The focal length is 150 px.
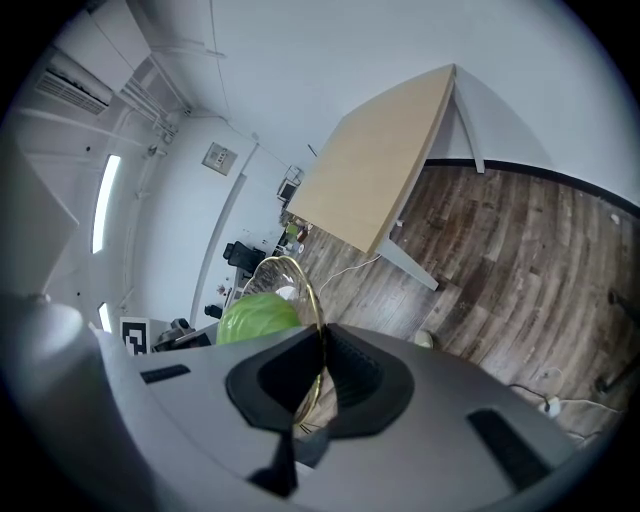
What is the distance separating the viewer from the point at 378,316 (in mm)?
1047

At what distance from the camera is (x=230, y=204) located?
2.649 meters

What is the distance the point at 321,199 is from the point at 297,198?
412mm

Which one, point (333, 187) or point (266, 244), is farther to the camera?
point (266, 244)

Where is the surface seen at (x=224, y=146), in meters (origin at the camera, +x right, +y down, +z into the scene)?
(-1.823, -1.981, 2.168)

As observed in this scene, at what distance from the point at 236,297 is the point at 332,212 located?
2626 millimetres

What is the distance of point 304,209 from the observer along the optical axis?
0.844 meters

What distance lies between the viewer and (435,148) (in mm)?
910

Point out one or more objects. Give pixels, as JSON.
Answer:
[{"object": "cabbage", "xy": [254, 314]}]

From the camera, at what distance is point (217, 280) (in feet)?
9.904

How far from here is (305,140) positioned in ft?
5.946

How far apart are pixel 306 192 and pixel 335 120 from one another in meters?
0.960

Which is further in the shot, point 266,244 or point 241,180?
point 266,244

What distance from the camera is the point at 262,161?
101.73 inches

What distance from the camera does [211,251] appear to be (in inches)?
109.33

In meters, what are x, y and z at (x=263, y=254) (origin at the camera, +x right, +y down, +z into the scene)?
(-1.165, 0.030, 2.857)

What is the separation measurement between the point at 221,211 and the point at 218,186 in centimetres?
48.5

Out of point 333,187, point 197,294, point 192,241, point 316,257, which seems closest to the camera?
point 333,187
